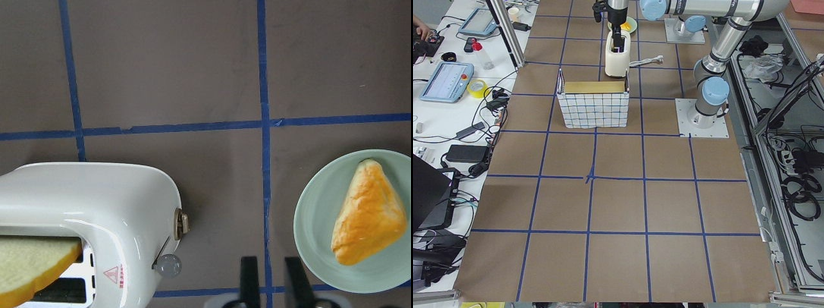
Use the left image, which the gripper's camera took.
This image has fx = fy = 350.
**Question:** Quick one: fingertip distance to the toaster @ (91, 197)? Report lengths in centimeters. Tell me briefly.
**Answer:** 22.9 cm from the fingertips.

